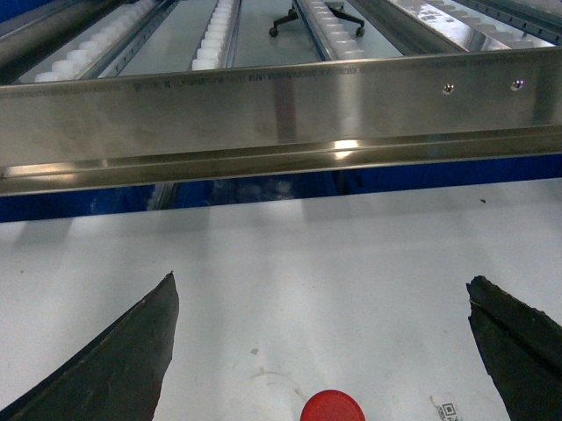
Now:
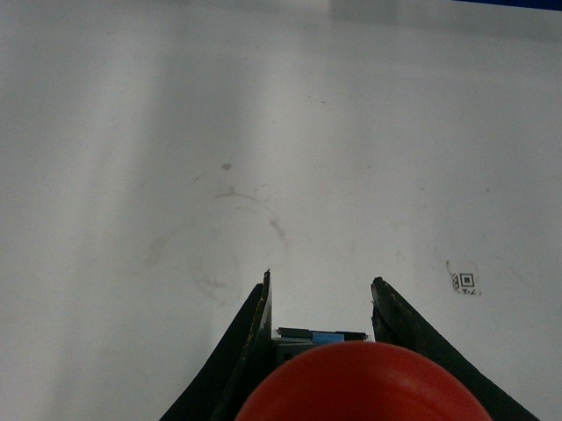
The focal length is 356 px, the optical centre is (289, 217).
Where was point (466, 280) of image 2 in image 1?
[448, 409]
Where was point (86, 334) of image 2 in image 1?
out of view
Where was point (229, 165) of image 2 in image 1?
[256, 349]
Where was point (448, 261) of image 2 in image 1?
[431, 396]
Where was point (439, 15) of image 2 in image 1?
[380, 204]
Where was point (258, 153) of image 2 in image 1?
[275, 335]
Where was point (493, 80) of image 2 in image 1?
[428, 245]
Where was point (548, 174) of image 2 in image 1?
hidden
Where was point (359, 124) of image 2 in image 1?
[342, 298]
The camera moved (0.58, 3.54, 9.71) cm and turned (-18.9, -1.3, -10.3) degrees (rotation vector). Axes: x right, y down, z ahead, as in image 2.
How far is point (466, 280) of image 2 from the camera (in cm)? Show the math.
Same point in image 1: (448, 409)
Lens distortion: small
Corrected for the turn = (448, 409) rotated by (18.9, 1.3, 10.3) degrees = (415, 300)
Disparity in x = 415 - 466 = -51 px
Pixels from centre = 415 - 289 = 126 px
Depth = (focal length × move right - pixels from centre × move ahead) / disparity = (356 × 0.58 - 126 × 9.71) / (-51) = (206.48 - 1223.46) / (-51) = -1016.98 / (-51) = 19.9 cm
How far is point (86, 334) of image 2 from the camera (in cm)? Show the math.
Same point in image 1: out of view, so can't triangulate
Depth by eye ≈ 17.8 cm
